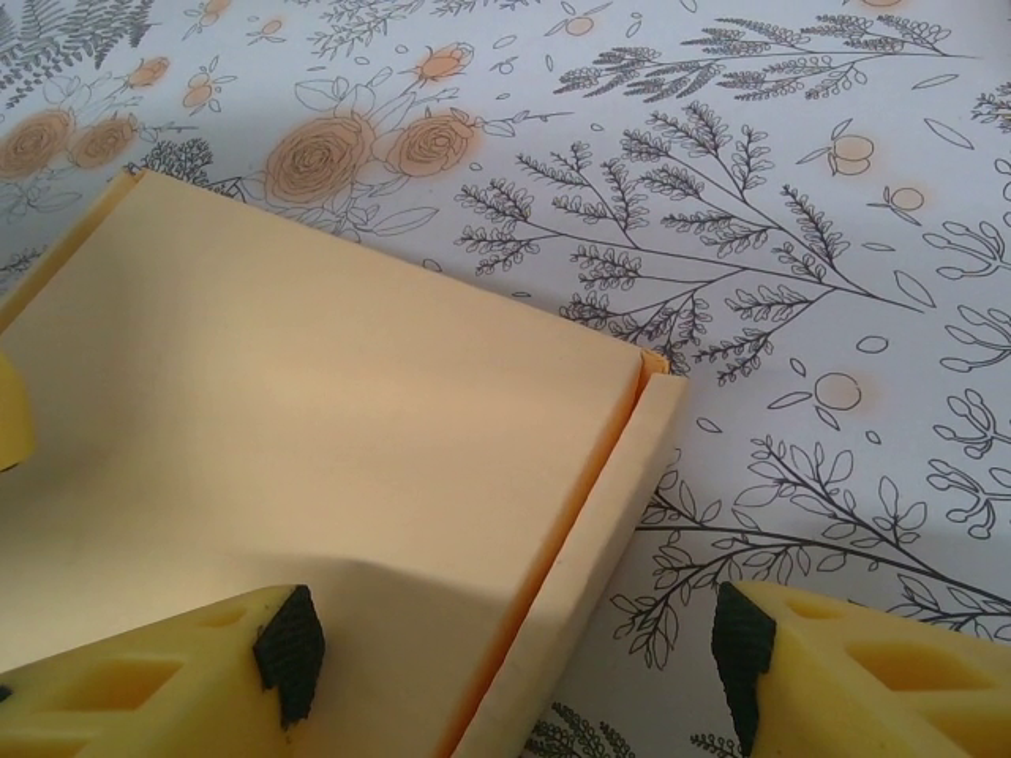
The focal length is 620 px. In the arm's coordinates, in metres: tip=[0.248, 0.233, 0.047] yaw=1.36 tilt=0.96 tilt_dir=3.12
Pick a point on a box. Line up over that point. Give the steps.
Box: pixel (316, 427)
Going straight down, the gripper lands at: (522, 615)
Offset right in the image ≈ -0.037 m
Offset up in the image ≈ 0.034 m
Image right, in the arm's axes = (cos(yaw), sin(yaw)) = (cos(1.36), sin(1.36)) = (0.209, 0.978)
Image up, in the arm's axes = (-sin(yaw), cos(yaw)) = (-0.978, 0.209)
Move = offset right × image right + offset up × image up = -0.037 × (0.209, 0.978) + 0.034 × (-0.978, 0.209) = (-0.041, -0.029) m
Target = tip + move = (0.248, 0.233) + (-0.041, -0.029) = (0.207, 0.204) m
Distance to move = √((-0.041)² + (-0.029)²) = 0.050 m
Lined up already (within 0.02 m)? 0.050 ≥ 0.02, so no
